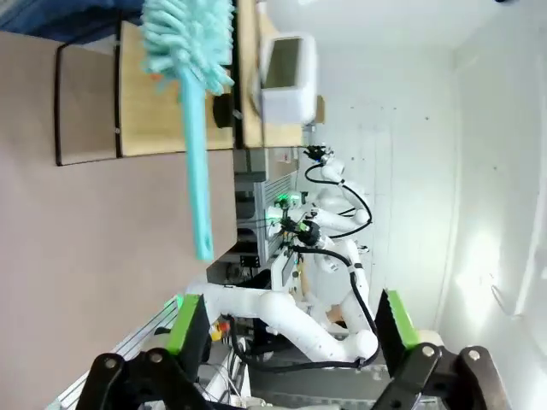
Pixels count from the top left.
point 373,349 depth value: 0.96 metres
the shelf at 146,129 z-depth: 0.43 metres
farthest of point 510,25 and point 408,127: point 408,127
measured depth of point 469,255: 2.94 metres
